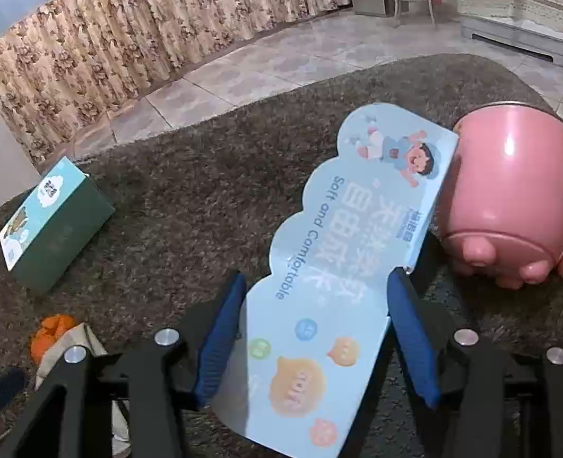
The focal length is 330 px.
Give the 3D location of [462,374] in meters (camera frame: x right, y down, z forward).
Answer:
(0.041, 0.036, 0.063)

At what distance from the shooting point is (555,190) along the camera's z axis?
0.315 feet

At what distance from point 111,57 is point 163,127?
0.770 m

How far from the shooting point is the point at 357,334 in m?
0.105

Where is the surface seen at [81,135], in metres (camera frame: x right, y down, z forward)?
(-1.391, -0.583, 1.873)

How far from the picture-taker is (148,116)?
1731 mm

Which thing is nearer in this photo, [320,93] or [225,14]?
[320,93]

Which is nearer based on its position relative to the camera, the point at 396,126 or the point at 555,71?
the point at 396,126

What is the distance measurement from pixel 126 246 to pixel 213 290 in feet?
0.305

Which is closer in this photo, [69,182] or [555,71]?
[69,182]

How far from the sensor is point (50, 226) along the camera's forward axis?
0.209 m

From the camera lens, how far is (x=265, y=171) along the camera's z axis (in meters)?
0.231

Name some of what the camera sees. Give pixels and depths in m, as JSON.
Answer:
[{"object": "smooth pink mug", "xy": [516, 207], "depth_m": 0.104}, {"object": "floral curtain", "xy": [155, 21], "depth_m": 1.719}]

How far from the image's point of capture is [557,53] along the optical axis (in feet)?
3.444

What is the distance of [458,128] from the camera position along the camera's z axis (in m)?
0.140

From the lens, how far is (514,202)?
0.105 m

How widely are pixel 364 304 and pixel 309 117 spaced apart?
0.188 metres

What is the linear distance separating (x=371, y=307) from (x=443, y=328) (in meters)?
0.032
